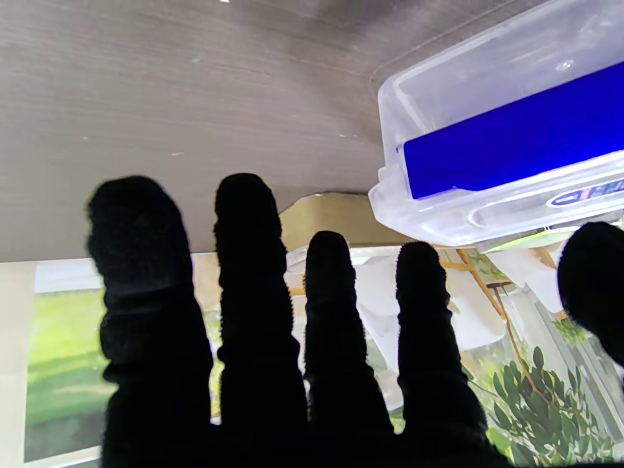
**Question:** Now determine: the spot at pixel (x=132, y=334) or the spot at pixel (x=214, y=31), which is farther from the camera?
**Answer:** The spot at pixel (x=214, y=31) is further.

**Question:** Can you tell me which is farther away, the spot at pixel (x=161, y=105) or the spot at pixel (x=163, y=237)?
**Answer:** It's the spot at pixel (x=161, y=105).

**Question:** Which is further off, the spot at pixel (x=187, y=162) or the spot at pixel (x=610, y=100)?
**Answer:** The spot at pixel (x=187, y=162).

**Question:** camera to the spot at pixel (x=201, y=168) distance pls
**Answer:** 24.5 cm.

